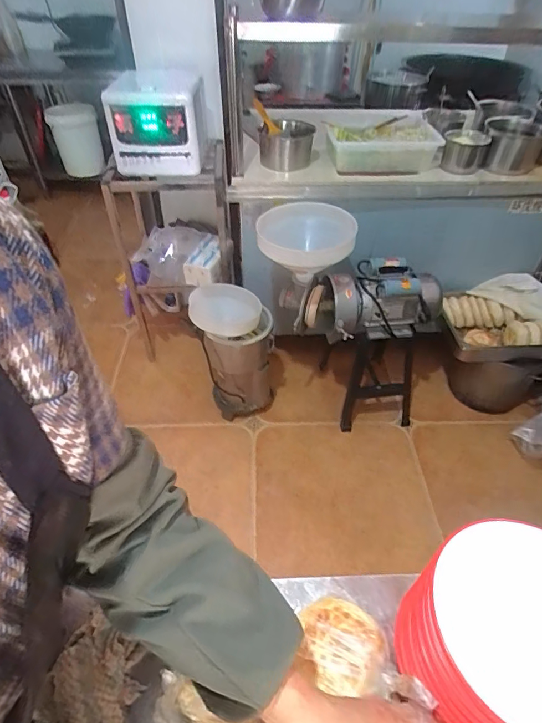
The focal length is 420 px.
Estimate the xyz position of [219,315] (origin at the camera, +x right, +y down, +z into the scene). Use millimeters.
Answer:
(-172, -153, 1397)

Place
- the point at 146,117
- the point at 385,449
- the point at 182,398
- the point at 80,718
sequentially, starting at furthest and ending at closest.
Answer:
the point at 182,398
the point at 385,449
the point at 146,117
the point at 80,718

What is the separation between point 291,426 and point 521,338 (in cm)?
92.1

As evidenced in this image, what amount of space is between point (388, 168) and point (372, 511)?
1183 millimetres

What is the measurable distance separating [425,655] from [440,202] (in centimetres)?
142.7

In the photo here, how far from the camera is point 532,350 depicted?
58.32 inches

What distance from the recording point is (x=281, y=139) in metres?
1.34

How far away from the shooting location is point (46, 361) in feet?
0.75

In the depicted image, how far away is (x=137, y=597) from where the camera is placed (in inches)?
12.96

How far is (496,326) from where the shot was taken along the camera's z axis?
1595 millimetres

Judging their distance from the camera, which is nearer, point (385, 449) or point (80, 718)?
point (80, 718)

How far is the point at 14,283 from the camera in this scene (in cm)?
21.6

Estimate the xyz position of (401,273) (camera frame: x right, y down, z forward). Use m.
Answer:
(0.435, -0.294, 1.403)

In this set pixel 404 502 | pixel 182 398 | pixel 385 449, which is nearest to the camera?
pixel 404 502

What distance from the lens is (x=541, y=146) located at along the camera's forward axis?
4.835ft

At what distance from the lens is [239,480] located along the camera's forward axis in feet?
5.14

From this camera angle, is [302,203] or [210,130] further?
[210,130]

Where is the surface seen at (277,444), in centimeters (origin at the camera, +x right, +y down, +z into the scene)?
(2.7, 32.6, 164.6)

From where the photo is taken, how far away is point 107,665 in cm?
45.3

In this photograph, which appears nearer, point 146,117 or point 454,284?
point 146,117

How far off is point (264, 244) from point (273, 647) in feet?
3.40

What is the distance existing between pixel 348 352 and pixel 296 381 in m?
0.26

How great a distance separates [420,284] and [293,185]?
52.7 centimetres
